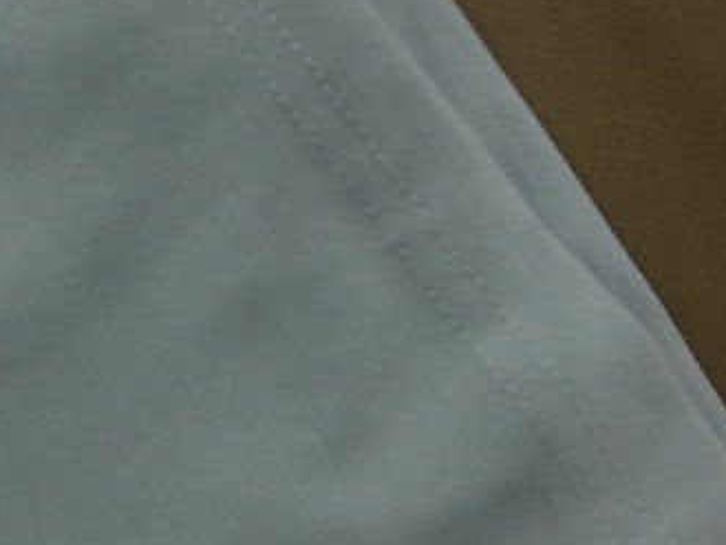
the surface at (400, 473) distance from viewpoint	15.4 cm
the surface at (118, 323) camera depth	15.4 cm
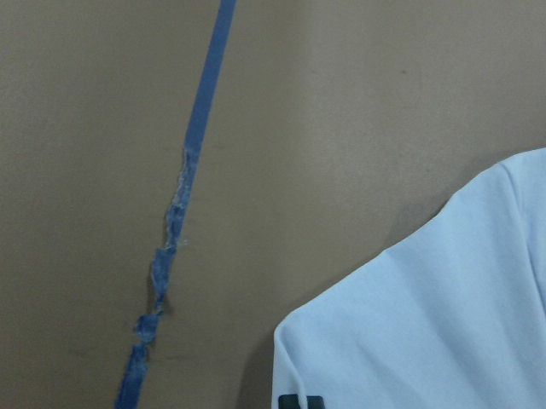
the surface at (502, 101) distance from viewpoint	26.0 cm
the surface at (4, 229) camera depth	19.2 cm
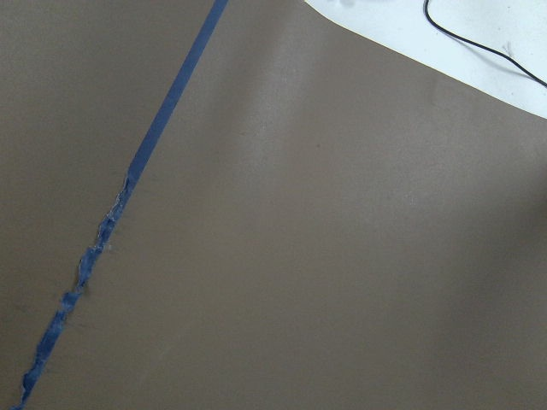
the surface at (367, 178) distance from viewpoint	32.7 cm
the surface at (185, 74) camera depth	31.9 cm
